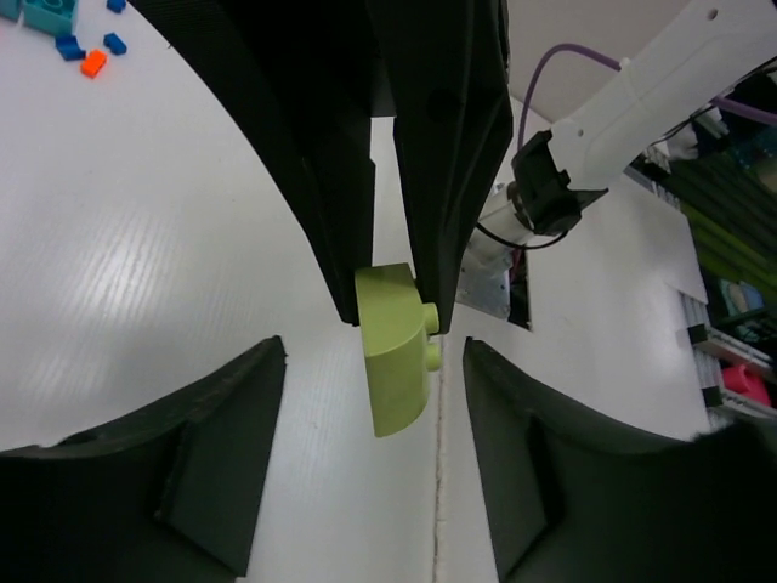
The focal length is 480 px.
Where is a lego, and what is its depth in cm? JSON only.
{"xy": [396, 358], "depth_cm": 12.8}
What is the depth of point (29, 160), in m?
0.340
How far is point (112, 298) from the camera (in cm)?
33.7
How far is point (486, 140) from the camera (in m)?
0.162
